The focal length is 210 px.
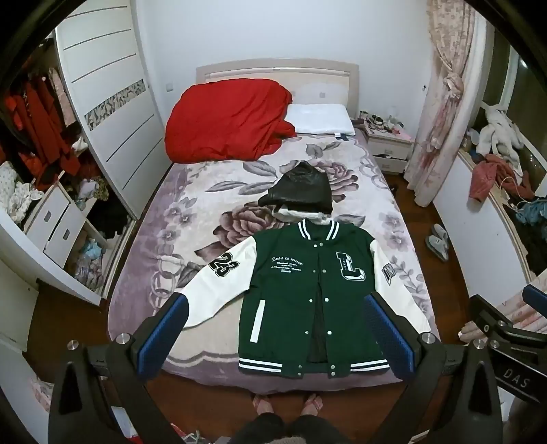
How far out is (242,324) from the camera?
0.571 metres

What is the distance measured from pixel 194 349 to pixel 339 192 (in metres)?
0.825

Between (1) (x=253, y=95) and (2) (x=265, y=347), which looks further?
(1) (x=253, y=95)

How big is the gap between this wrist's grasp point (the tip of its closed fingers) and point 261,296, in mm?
519

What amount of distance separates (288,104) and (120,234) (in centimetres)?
157.3

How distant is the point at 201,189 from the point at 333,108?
1003mm

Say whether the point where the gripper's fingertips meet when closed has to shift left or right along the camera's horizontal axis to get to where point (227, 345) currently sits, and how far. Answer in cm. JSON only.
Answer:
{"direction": "left", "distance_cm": 14.0}

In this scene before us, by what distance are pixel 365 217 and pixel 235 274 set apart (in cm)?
53.5

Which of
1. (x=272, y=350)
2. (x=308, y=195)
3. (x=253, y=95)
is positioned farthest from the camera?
(x=253, y=95)

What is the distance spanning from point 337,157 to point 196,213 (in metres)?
0.747

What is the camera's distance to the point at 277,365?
0.500 meters

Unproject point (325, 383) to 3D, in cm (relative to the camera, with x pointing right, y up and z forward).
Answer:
(15.2, -45.8, 48.9)

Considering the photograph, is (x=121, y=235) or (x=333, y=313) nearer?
(x=333, y=313)

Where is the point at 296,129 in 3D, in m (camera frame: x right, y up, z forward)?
(0.129, 0.599, 1.146)

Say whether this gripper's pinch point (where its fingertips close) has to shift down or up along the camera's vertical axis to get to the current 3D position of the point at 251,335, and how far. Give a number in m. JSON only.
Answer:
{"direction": "down", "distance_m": 0.270}

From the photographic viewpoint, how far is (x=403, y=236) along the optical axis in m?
0.710

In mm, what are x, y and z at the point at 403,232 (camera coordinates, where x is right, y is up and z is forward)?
(513, -9, 725)

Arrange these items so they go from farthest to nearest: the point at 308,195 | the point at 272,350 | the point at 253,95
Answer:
the point at 253,95 > the point at 308,195 > the point at 272,350

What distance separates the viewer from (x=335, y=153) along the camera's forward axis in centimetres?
103.5

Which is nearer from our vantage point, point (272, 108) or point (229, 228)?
point (229, 228)

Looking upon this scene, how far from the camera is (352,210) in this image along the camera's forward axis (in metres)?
0.807

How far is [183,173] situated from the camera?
3.403 ft

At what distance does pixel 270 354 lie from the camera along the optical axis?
51.8 centimetres

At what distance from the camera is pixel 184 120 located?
1.027 metres

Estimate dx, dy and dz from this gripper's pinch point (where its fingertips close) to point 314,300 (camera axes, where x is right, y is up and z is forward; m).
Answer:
(0.119, -0.177, 0.472)

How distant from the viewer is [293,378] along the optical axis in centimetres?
49.2

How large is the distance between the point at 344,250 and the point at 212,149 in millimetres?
839
